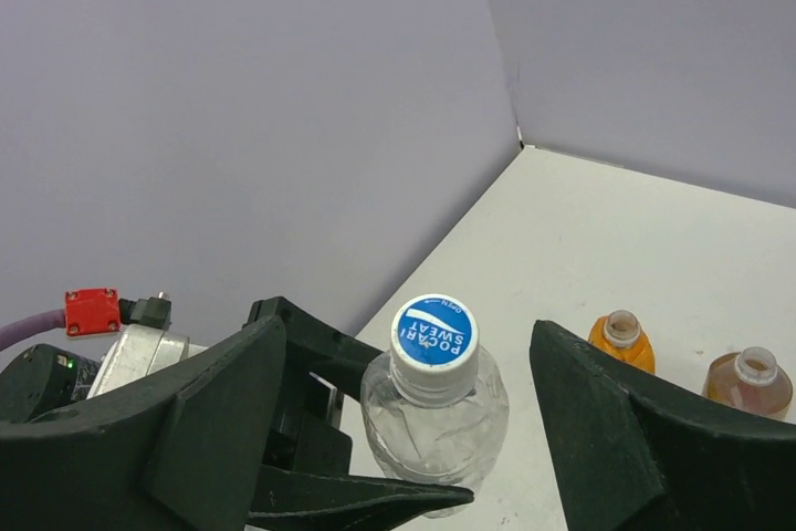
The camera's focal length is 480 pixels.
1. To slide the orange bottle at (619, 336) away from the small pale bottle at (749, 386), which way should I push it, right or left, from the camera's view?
left
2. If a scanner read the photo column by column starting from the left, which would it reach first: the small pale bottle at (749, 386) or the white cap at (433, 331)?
the white cap
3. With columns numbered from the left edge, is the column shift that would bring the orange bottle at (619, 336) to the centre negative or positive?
negative
